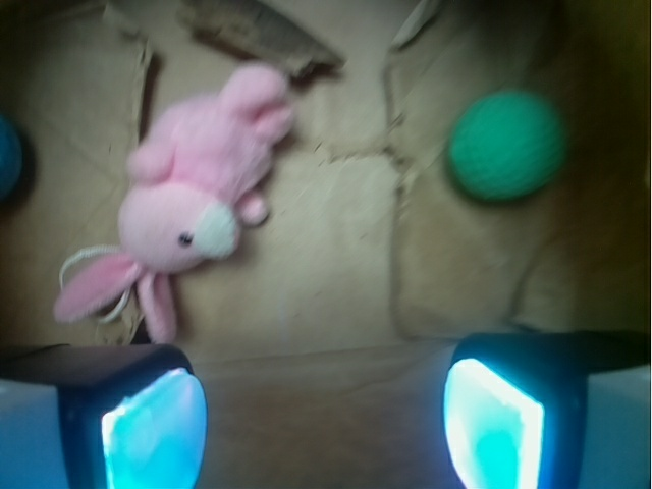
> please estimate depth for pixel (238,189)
11.4 cm
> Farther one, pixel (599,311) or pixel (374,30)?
pixel (374,30)
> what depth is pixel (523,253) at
13.8 cm
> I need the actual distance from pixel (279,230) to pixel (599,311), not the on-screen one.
12.3 cm
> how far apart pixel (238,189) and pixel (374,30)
8.9 cm
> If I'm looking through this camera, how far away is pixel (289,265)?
14.1 cm
